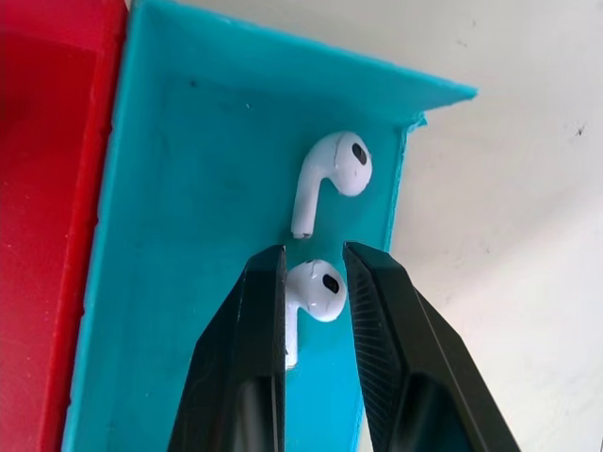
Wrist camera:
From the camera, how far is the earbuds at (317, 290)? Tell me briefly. Maybe 9.8 centimeters.
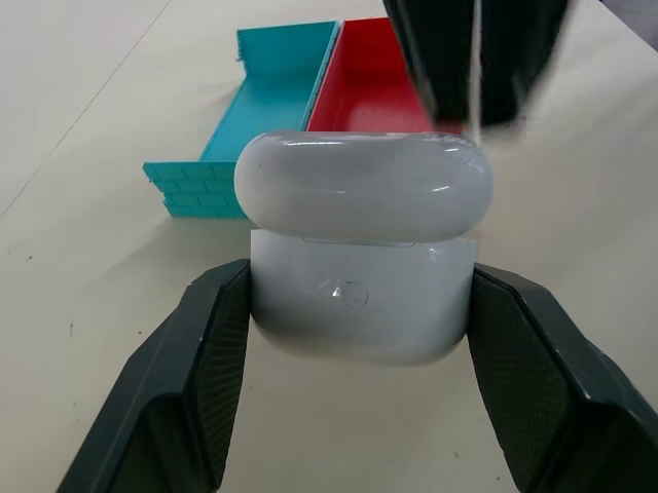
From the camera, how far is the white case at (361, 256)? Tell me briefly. Maybe 8.2 centimeters.
